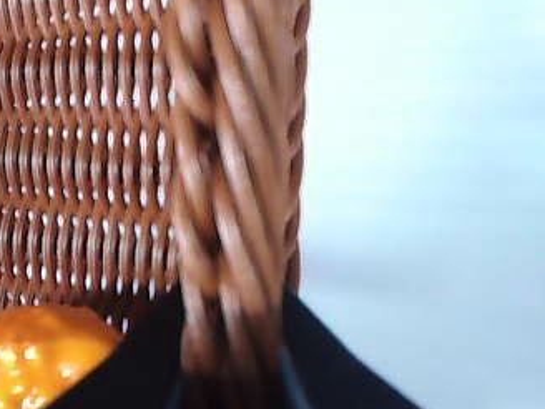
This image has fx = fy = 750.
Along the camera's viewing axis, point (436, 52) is 0.296m out.
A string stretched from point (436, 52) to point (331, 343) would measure 0.215m.
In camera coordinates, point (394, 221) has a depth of 0.287m.
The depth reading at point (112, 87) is 0.188m.
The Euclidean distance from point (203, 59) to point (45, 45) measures 0.118m.
